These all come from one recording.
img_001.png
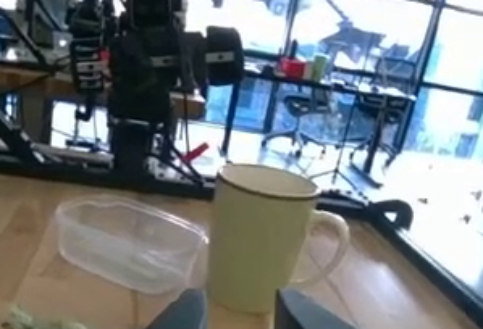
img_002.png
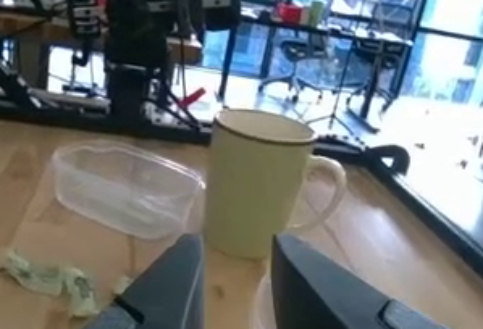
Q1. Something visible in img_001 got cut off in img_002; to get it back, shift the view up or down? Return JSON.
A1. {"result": "up"}

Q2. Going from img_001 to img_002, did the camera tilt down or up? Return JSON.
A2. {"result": "down"}

